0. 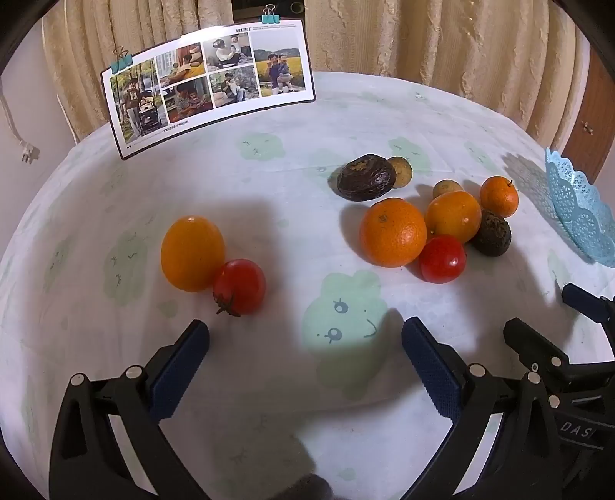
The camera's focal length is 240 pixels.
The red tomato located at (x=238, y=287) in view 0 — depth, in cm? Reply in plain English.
Depth: 10.4 cm.
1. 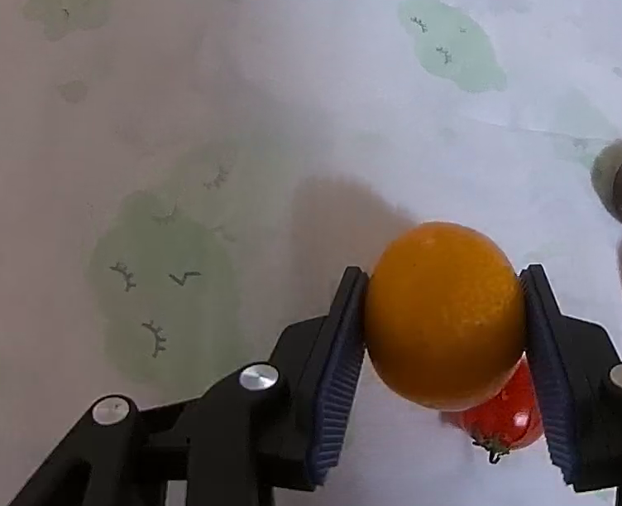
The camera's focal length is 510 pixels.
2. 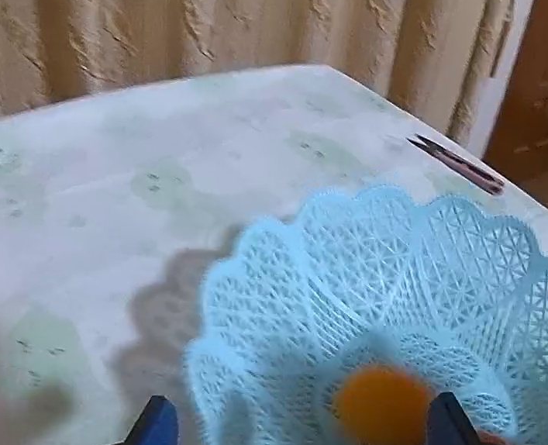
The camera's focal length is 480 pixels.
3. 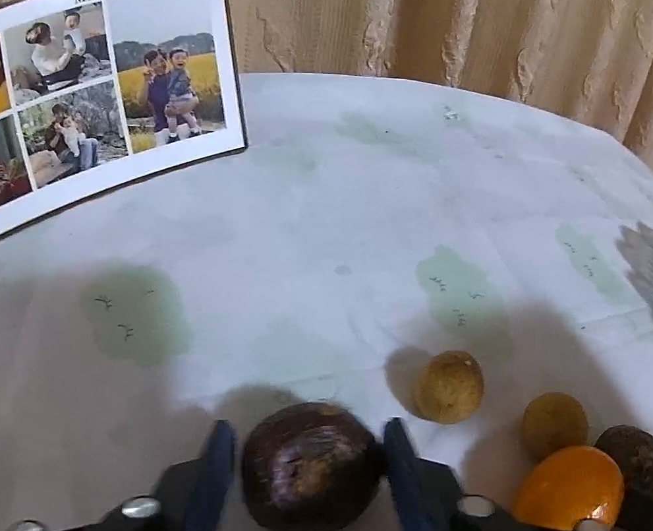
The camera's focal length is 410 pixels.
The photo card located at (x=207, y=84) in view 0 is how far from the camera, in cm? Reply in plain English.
Looks like 23.3 cm.
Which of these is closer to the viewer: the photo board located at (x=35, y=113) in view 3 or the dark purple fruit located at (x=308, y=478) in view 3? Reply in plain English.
I'd say the dark purple fruit.
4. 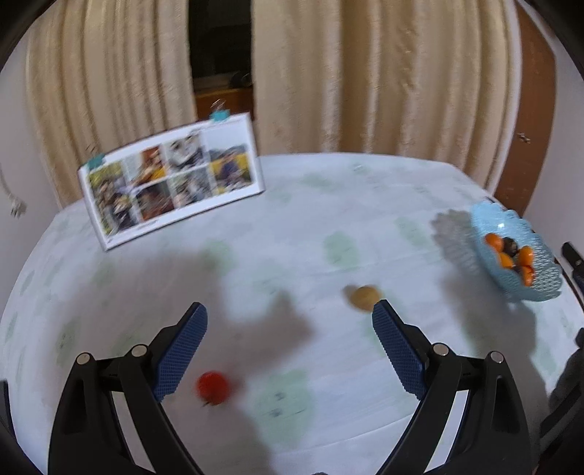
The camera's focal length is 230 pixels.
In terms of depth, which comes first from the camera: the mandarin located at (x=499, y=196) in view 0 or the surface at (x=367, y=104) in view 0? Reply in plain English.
It's the mandarin located at (x=499, y=196) in view 0.
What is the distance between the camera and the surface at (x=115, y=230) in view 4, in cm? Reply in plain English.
Looks like 27.4 cm.
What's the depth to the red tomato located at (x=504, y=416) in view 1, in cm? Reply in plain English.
Approximately 12.1 cm.
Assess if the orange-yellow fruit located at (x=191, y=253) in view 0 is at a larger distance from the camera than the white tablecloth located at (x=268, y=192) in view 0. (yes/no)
No
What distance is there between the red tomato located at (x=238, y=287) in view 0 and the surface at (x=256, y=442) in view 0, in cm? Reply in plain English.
Roughly 7.5 cm in a straight line.
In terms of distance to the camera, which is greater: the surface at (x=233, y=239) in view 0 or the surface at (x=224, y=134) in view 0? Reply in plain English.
I think the surface at (x=224, y=134) in view 0.
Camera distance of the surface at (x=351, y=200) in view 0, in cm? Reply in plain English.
Estimated at 16.6 cm.
